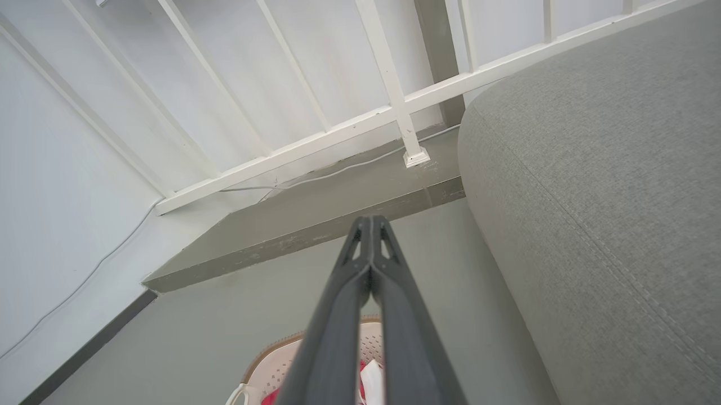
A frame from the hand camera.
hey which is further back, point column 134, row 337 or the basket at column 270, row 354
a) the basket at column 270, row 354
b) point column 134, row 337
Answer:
b) point column 134, row 337
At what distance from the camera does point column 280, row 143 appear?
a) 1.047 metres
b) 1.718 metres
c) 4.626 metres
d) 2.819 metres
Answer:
a) 1.047 metres
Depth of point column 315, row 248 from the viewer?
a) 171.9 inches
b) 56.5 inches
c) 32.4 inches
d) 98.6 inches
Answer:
c) 32.4 inches
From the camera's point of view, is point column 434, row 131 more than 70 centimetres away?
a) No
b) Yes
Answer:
b) Yes
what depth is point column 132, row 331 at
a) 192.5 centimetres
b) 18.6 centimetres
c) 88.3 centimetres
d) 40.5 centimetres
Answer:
c) 88.3 centimetres
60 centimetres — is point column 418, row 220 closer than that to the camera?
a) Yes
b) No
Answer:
b) No
